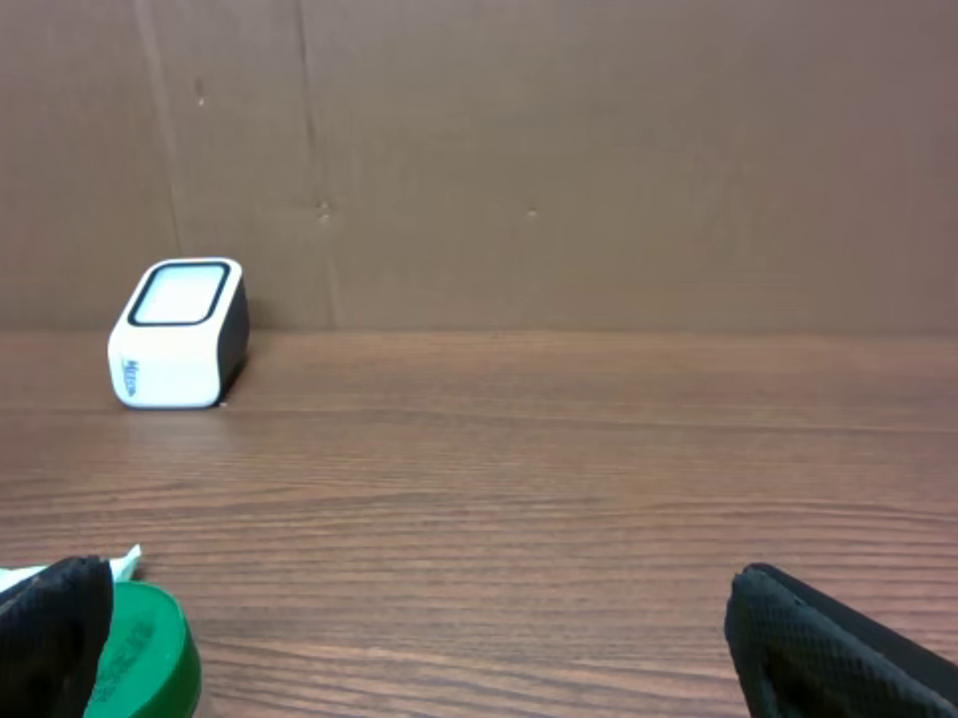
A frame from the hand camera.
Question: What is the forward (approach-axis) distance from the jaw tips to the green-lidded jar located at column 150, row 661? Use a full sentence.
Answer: The forward offset of the green-lidded jar located at column 150, row 661 from the gripper's fingertips along the gripper's pointing direction is 7.5cm.

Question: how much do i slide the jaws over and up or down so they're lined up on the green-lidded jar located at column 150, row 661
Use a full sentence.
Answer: Aligning the claw with the green-lidded jar located at column 150, row 661 in the gripper's own frame takes 8.7cm to the left and 10.3cm down.

